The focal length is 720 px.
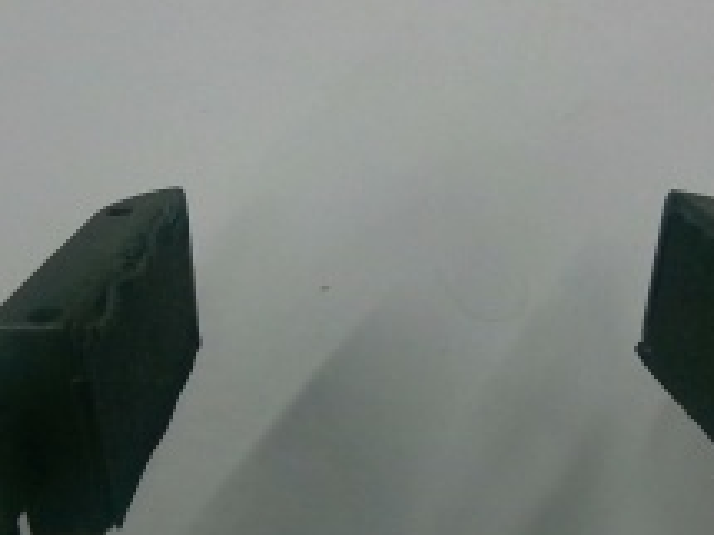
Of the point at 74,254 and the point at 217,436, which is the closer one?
the point at 74,254

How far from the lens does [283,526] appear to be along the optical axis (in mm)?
111

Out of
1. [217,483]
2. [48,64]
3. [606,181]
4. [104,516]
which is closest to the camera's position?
[104,516]

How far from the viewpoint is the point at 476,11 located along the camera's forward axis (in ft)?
0.54

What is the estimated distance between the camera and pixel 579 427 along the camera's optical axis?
0.11 m

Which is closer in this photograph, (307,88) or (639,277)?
(639,277)

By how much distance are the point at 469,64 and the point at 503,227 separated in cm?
4.2

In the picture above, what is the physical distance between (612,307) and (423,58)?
0.228 ft

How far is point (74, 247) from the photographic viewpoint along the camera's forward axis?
0.09 m

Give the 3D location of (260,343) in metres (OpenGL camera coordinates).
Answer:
(-0.017, -0.013, -0.127)

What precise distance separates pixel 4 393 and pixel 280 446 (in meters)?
0.05

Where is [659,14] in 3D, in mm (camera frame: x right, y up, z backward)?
(67, 56, -158)

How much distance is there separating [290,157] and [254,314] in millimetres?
35

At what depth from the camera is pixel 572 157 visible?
141 millimetres

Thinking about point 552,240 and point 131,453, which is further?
point 552,240

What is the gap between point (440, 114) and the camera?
14.9 centimetres

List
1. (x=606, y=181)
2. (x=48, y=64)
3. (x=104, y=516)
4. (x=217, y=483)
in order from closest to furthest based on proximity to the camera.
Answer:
(x=104, y=516) < (x=217, y=483) < (x=606, y=181) < (x=48, y=64)

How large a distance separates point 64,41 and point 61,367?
12.3cm

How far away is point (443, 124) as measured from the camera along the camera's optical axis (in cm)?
14.8

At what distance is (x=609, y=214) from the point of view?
0.439 feet

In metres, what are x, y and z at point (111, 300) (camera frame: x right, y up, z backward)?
(-0.027, -0.004, -0.080)

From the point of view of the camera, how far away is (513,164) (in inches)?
5.56

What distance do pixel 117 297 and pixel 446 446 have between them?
0.06 meters
